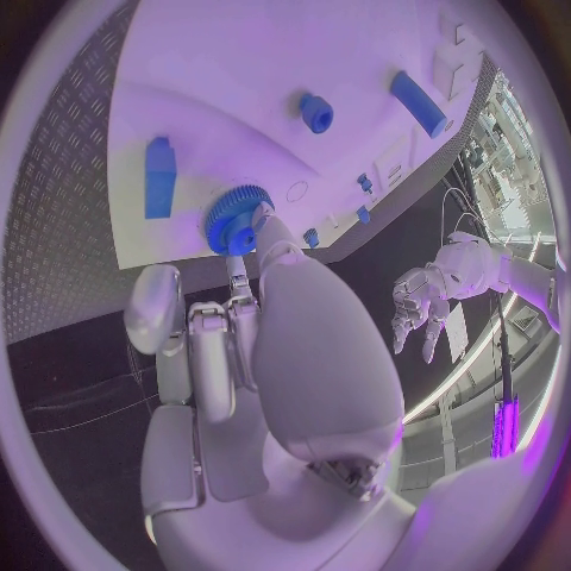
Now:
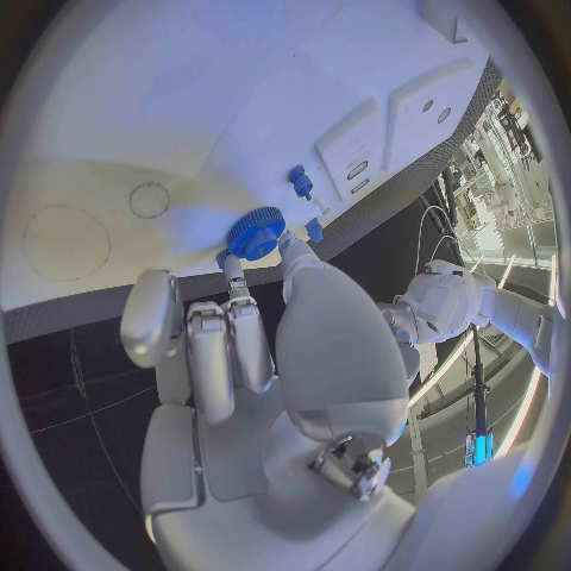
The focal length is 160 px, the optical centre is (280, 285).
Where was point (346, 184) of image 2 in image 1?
[387, 181]
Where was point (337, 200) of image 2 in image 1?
[380, 192]
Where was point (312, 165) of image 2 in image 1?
[370, 172]
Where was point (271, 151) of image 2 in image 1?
[354, 167]
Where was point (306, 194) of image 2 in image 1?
[369, 190]
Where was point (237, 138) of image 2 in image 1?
[344, 161]
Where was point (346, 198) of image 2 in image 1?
[386, 189]
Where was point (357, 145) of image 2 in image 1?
[395, 158]
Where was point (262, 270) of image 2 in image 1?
[319, 251]
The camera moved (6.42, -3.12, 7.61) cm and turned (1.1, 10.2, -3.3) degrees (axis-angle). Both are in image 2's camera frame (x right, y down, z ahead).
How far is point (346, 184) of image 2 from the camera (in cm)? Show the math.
Match in image 1: (387, 181)
Lens distortion: too large to triangulate
Depth ≈ 14.8 cm
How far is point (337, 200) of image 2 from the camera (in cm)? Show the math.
Match in image 1: (380, 192)
Lens distortion: too large to triangulate
Depth ≈ 19.1 cm
